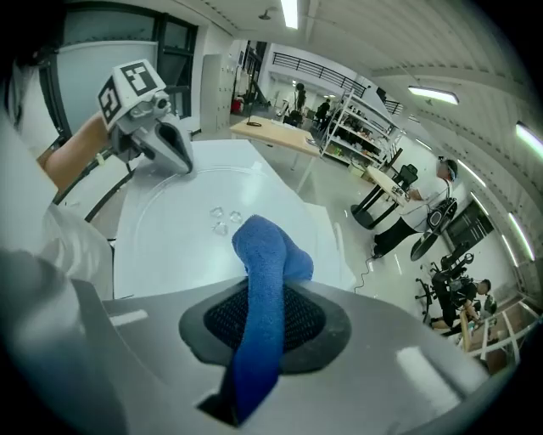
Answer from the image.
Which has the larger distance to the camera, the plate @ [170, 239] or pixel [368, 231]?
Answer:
pixel [368, 231]
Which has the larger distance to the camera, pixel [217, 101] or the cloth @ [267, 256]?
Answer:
pixel [217, 101]
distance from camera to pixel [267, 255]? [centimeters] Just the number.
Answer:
8.7
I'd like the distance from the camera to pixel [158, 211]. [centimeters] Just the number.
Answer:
14.6
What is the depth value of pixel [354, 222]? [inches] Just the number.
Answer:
74.0
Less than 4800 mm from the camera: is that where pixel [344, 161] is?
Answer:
Yes
